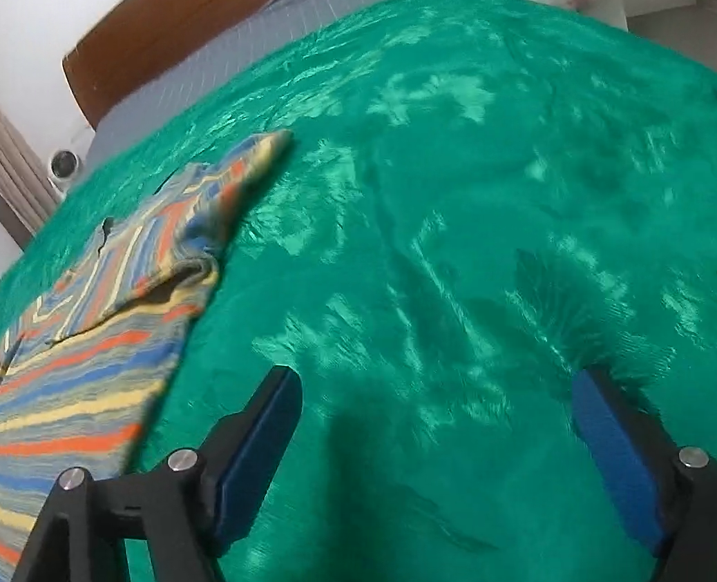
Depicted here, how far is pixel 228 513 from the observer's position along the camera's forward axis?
71mm

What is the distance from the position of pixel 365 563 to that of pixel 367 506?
0.018 m

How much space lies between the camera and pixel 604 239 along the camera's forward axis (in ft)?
0.439

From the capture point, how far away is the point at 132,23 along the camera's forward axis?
4.976ft

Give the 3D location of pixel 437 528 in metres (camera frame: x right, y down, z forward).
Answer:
(0.019, 0.065, 0.102)

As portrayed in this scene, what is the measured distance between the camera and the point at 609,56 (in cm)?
22.0

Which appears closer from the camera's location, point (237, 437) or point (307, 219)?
point (237, 437)

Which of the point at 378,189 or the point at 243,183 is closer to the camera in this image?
the point at 378,189

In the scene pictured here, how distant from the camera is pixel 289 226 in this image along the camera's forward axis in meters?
0.254

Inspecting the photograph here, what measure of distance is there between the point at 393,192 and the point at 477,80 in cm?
12.3

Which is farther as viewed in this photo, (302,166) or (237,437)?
(302,166)

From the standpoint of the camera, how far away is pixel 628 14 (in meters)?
1.556

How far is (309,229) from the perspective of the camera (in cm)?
23.8

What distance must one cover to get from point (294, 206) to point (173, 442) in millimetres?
162

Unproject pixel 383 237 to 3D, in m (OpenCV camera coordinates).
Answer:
(0.011, -0.025, 0.198)

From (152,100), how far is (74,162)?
0.981m

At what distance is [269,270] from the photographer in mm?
229
